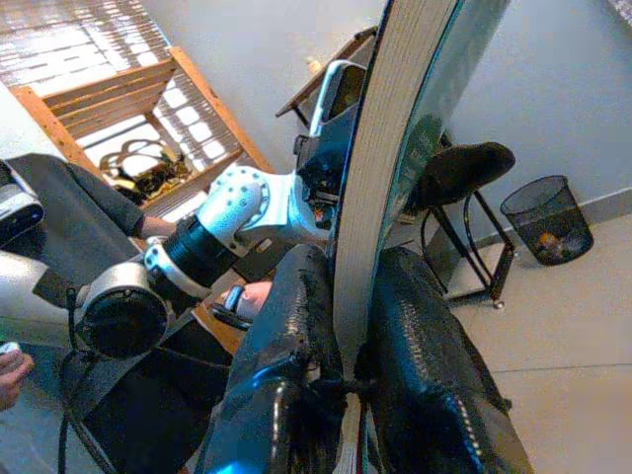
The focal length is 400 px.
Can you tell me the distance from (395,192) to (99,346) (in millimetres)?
327

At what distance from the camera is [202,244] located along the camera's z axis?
12.66 inches

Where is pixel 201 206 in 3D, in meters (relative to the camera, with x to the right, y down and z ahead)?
(-0.093, -0.023, 0.329)

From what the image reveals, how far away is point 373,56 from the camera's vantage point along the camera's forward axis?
59mm

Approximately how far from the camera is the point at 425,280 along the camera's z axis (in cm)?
7.4

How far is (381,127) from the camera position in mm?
61

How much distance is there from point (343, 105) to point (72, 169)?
35.82 inches

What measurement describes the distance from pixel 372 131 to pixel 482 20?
0.025 meters

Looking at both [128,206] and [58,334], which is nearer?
[58,334]

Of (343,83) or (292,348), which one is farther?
(343,83)

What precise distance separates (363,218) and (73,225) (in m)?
0.997

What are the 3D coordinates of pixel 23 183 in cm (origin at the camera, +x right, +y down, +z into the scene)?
(-63.6, -11.5, 87.3)

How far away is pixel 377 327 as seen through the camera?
0.224ft

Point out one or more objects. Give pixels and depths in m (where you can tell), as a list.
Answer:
- black chair (465, 168)
- wire wastebasket (549, 219)
- page block (379, 197): 0.064 m

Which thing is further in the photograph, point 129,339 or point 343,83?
point 129,339

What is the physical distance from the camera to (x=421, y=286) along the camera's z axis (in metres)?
0.071

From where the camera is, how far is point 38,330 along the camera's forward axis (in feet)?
1.072

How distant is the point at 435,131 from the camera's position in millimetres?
70
